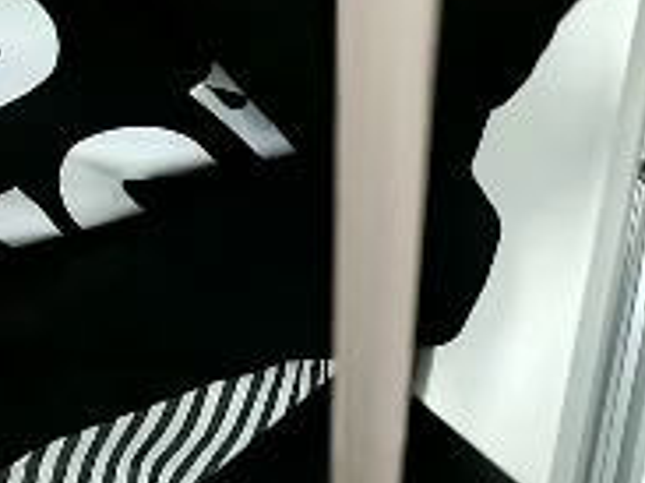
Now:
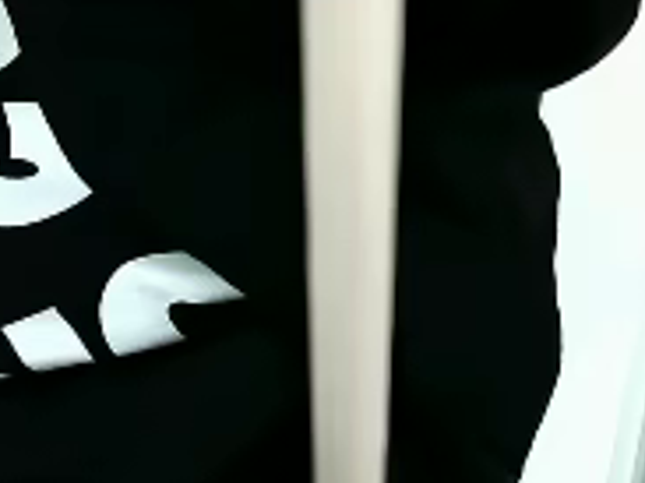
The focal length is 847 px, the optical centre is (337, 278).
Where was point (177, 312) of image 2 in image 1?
[132, 186]
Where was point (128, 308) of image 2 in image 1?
[87, 185]
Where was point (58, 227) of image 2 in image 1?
[17, 112]
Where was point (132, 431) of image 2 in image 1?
[96, 297]
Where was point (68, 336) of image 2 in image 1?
[36, 214]
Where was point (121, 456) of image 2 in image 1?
[88, 320]
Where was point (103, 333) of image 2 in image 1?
[68, 209]
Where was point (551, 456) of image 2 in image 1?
[516, 325]
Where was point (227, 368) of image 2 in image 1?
[181, 238]
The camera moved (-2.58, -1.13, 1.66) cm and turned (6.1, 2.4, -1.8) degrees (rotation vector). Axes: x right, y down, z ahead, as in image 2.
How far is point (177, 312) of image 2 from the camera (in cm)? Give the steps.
Match in image 1: (132, 186)
Lens distortion: small
Corrected for the turn = (132, 186) rotated by (-6.1, -2.4, 1.8) degrees = (97, 269)
Disparity in x = 97 - 177 = -80 px
Pixels from centre = 97 - 337 = -240 px
Depth = (focal length × move right - pixels from centre × move ahead) / disparity = (847 × (-2.58) - (-240) × 1.66) / (-80) = (-2185.26 - (-398.4)) / (-80) = -1786.86 / (-80) = 22.3 cm
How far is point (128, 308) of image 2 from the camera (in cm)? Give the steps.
Match in image 1: (87, 185)
Lens distortion: small
Corrected for the turn = (87, 185) rotated by (-6.1, -2.4, 1.8) degrees = (51, 267)
Disparity in x = 51 - 128 = -77 px
Pixels from centre = 51 - 337 = -286 px
Depth = (focal length × move right - pixels from centre × move ahead) / disparity = (847 × (-2.58) - (-286) × 1.66) / (-77) = (-2185.26 - (-474.76)) / (-77) = -1710.5 / (-77) = 22.2 cm
